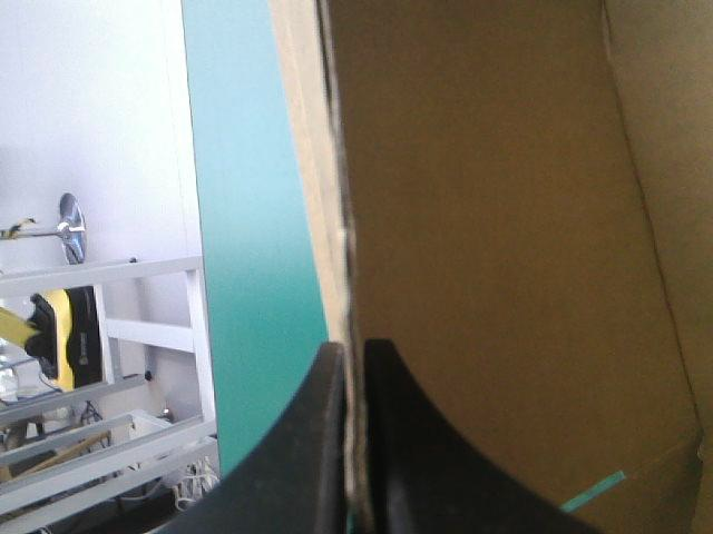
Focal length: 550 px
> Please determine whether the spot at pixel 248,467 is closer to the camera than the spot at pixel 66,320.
Yes
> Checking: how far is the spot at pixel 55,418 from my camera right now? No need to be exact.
About 2.2 metres
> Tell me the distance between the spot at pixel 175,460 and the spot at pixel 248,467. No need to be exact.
About 1.6 metres
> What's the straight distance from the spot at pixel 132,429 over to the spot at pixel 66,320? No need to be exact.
About 0.5 metres
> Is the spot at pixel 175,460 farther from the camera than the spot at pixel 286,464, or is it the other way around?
The spot at pixel 175,460
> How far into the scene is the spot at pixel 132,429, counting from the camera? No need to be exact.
About 2.0 metres
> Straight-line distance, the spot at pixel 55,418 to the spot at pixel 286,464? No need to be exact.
About 2.6 metres
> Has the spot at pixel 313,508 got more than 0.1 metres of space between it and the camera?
No
